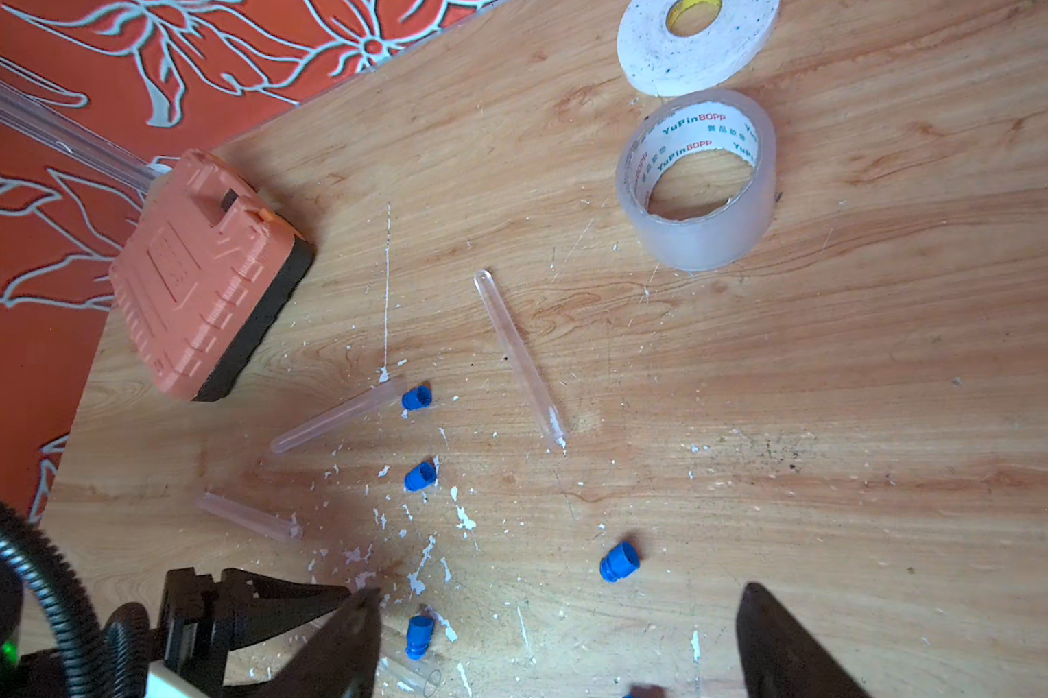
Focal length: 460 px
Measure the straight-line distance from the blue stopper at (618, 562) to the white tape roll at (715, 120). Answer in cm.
The actual distance between the blue stopper at (618, 562) and the white tape roll at (715, 120) is close to 26.2 centimeters.
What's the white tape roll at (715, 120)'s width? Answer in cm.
The true width of the white tape roll at (715, 120) is 9.3 centimeters.
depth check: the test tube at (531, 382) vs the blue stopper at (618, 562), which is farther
Comparing how far the test tube at (531, 382) and the blue stopper at (618, 562) are from the camera, the farther is the test tube.
